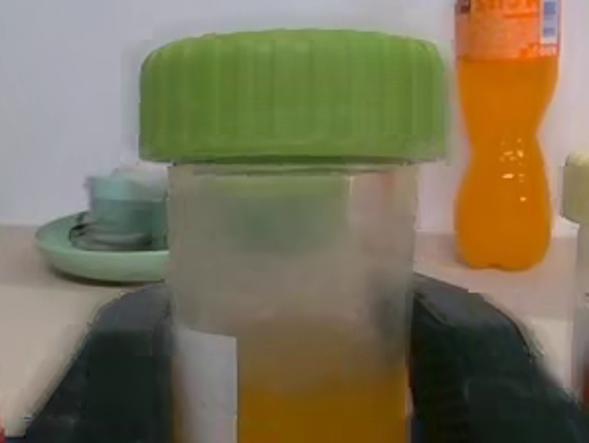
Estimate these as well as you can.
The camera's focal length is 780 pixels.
<question>What's the camera depth reading for the surface at [72, 374] (inches)? Number only.</question>
<answer>2.9</answer>
<question>between the green cap at [295, 99] and the surface at [530, 64] which is further from camera</question>
<answer>surface at [530, 64]</answer>
<question>How far does the surface at [295, 430] lie from the point of view of this shot (inches)? Number only.</question>
<answer>3.2</answer>
<question>Looking from the camera, how much further away is the surface at [582, 273] than the surface at [333, 228] (inches)? Number only.</question>
<answer>3.0</answer>
<question>depth from camera for the surface at [378, 60]
In inches, please. Number only.</question>
<answer>3.0</answer>
<question>Tell me the distance from the viewpoint to the surface at [406, 277]. In inches, please. Number only.</question>
<answer>3.4</answer>
<question>Taking depth into account, what's the distance between the surface at [333, 228] and the green cap at [295, 99] (inches)? Number only.</question>
<answer>0.5</answer>
